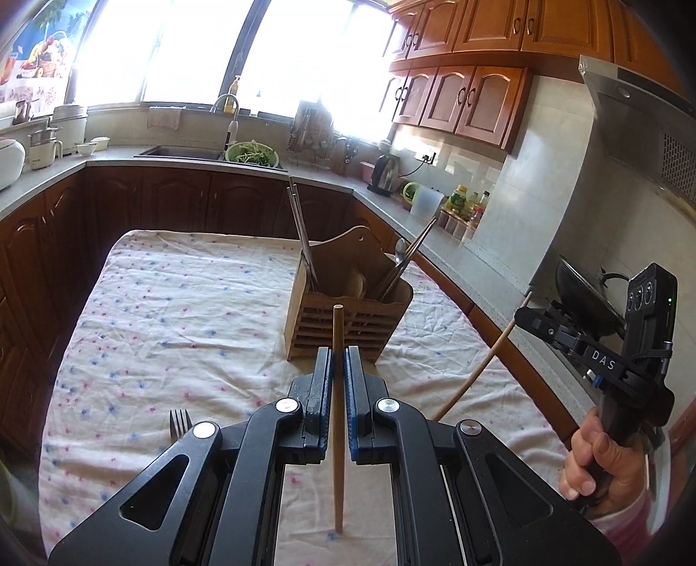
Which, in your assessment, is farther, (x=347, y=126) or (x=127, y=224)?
(x=347, y=126)

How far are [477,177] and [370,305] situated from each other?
1298 millimetres

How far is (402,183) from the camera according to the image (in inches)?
68.30

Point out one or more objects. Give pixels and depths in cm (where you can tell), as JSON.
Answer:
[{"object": "fork", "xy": [179, 425], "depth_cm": 22.1}, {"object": "spoon", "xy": [400, 250], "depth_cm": 37.7}, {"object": "wooden utensil holder", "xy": [348, 301]}, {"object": "light wooden chopstick", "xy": [338, 436]}, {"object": "wok", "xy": [583, 292]}, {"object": "cloth-covered table", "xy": [174, 314], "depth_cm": 35.5}]

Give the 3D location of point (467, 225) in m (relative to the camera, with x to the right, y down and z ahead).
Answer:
(0.593, -0.269, 1.075)

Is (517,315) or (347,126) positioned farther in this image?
(347,126)

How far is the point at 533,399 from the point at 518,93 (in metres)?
1.10

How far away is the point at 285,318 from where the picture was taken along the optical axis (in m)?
0.43

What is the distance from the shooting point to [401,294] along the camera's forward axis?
36.3cm

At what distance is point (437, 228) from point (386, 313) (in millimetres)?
953

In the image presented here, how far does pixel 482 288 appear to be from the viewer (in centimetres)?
69.4

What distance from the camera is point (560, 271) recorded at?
596mm

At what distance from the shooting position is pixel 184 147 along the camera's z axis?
1.32 meters

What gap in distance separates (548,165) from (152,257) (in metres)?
1.22

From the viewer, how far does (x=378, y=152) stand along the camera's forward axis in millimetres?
1834

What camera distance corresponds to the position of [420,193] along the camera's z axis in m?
1.11

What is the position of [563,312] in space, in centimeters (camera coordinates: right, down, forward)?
(69.2, 8.0, 59.1)
